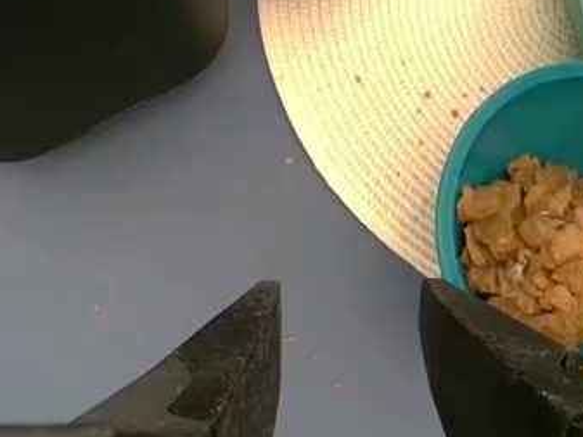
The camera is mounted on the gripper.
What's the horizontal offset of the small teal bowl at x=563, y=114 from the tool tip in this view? 11.2 cm right
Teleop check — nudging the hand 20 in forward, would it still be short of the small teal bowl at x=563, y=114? no
